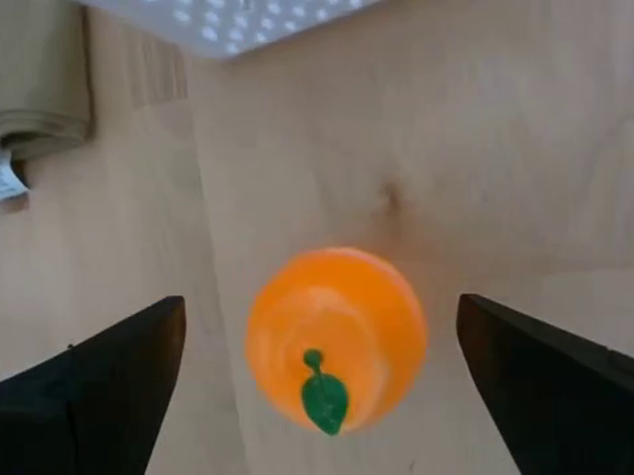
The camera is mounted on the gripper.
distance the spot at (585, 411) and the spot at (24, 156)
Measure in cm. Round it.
22 centimeters

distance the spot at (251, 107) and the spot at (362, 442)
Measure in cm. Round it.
13 centimeters

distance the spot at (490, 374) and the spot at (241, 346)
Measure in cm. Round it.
10 centimeters

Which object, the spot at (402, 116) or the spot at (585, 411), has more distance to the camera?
The spot at (402, 116)

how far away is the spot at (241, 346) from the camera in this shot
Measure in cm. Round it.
17 centimeters

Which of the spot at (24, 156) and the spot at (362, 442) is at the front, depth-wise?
The spot at (362, 442)

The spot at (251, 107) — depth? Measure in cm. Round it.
16 centimeters

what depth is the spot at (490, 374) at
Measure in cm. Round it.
10 centimeters

